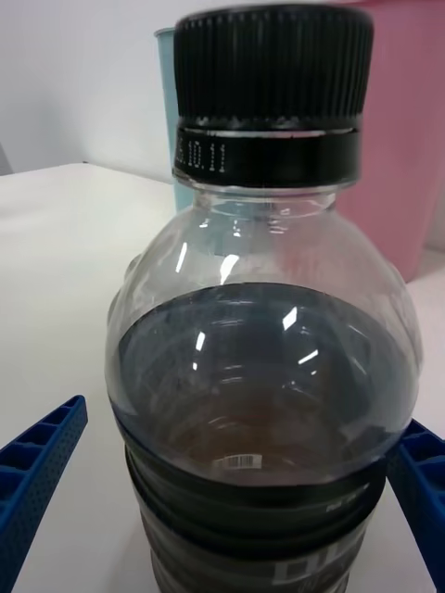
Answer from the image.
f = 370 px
Q1. how far away is pixel (146, 143) from pixel (37, 548)
Give it in centimetres. Round it. Tell me briefly.
A1. Roughly 71 cm.

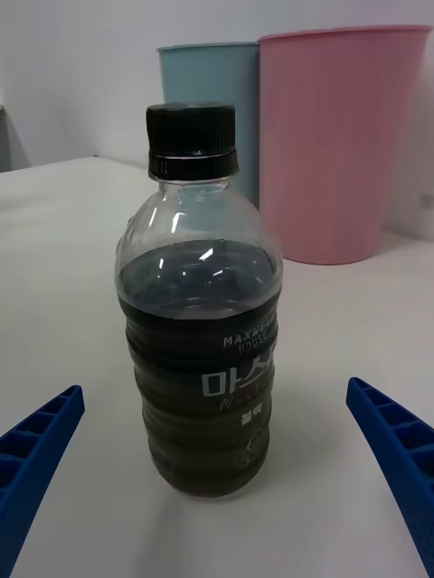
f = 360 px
Q2. how far away is pixel (397, 265) from the bottle @ (201, 362)
Give it in centimetres. Round it. Tell me briefly.
A2. Roughly 34 cm.

